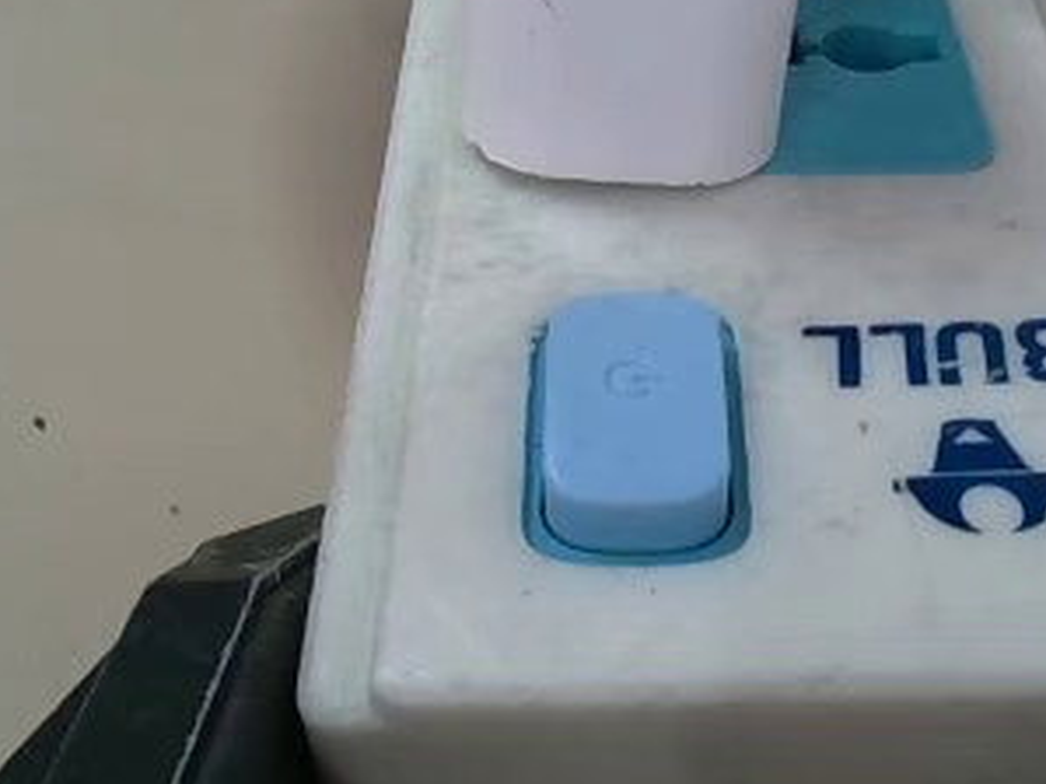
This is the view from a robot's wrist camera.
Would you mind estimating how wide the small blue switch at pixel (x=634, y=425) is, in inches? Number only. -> 0.5
